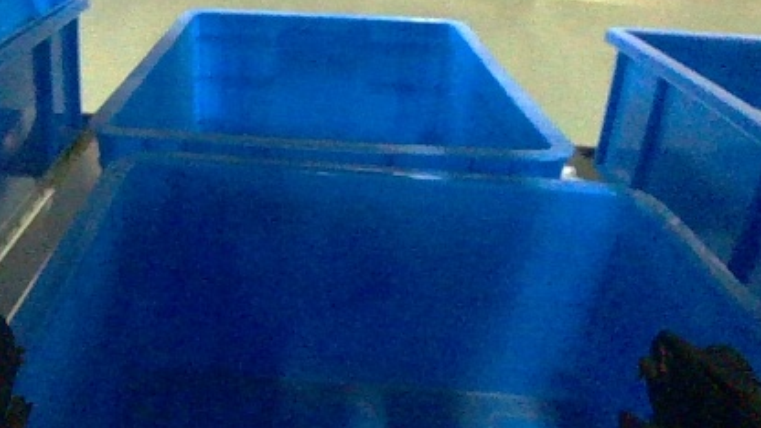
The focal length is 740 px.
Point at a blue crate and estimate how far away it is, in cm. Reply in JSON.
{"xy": [364, 90], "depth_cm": 87.8}
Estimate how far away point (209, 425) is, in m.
0.47
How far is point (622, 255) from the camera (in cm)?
43.4
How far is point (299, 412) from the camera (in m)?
0.48
